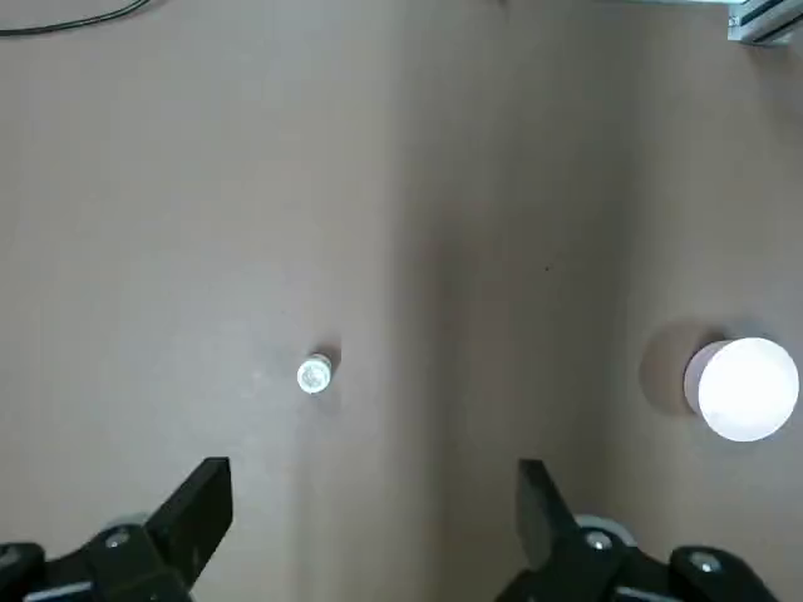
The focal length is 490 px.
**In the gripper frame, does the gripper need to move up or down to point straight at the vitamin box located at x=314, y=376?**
down

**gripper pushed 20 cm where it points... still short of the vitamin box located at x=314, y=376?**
yes

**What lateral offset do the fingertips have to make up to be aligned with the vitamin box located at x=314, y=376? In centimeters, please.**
left: 8.9 cm

